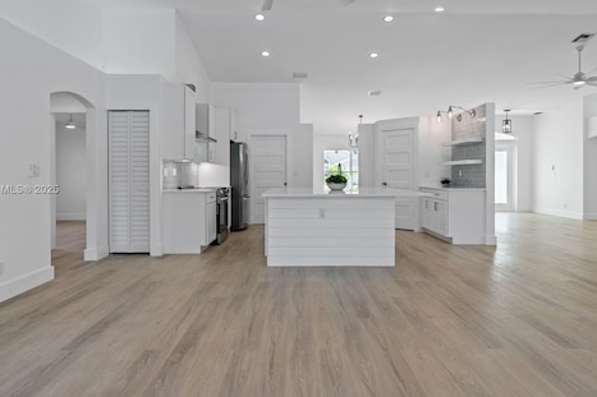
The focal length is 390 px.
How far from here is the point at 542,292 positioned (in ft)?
11.9

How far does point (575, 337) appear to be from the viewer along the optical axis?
2.59 m

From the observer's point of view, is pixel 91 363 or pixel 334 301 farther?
pixel 334 301

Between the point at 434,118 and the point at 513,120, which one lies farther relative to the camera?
the point at 513,120

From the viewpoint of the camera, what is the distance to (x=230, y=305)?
3.29 meters

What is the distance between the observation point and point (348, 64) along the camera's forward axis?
26.1ft

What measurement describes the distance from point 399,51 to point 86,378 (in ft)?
23.4

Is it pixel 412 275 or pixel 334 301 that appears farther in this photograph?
pixel 412 275

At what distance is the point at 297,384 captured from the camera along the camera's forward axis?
2018mm

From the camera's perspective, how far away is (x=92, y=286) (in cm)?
394

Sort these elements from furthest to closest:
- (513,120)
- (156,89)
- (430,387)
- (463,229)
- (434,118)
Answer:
(513,120)
(434,118)
(463,229)
(156,89)
(430,387)

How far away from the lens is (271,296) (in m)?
3.53

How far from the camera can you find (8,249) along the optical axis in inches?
140

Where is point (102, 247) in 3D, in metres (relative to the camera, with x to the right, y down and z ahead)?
(-2.68, 0.66, 5.40)

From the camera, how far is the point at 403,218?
8252mm

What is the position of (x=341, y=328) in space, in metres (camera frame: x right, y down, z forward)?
(0.31, 0.92, 2.77)

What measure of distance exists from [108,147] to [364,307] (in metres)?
4.22

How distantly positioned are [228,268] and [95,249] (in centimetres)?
195

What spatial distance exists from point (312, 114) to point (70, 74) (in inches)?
306

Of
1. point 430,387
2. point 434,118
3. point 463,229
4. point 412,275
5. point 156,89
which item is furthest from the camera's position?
point 434,118

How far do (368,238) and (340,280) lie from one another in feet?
2.71

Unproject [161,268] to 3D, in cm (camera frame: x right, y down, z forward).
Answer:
(-163, 84, 470)

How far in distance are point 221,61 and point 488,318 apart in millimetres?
6564
